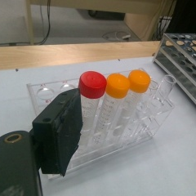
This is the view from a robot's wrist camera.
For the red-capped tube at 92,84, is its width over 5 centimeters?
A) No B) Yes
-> A
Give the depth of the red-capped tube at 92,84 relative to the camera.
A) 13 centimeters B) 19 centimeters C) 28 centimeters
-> A
